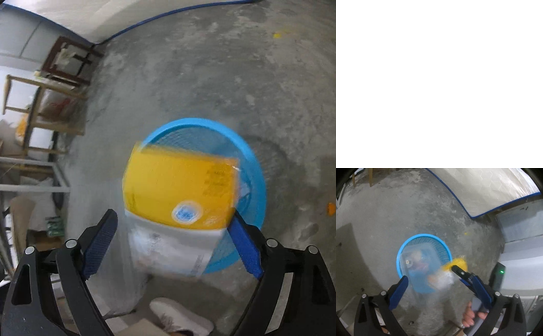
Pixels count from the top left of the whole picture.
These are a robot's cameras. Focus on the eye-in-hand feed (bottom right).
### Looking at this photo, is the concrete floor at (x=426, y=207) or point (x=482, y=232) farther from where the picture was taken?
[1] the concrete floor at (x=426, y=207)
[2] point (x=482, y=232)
[2]

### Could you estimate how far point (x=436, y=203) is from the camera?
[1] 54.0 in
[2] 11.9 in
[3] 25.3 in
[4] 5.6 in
[3]

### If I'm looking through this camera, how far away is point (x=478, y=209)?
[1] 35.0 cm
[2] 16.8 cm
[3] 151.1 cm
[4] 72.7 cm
[4]

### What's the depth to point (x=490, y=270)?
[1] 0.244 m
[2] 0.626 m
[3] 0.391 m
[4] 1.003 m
[4]

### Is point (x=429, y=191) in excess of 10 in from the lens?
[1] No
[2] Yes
[2]

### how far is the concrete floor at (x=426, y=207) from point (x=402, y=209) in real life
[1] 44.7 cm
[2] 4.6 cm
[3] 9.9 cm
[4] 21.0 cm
[4]

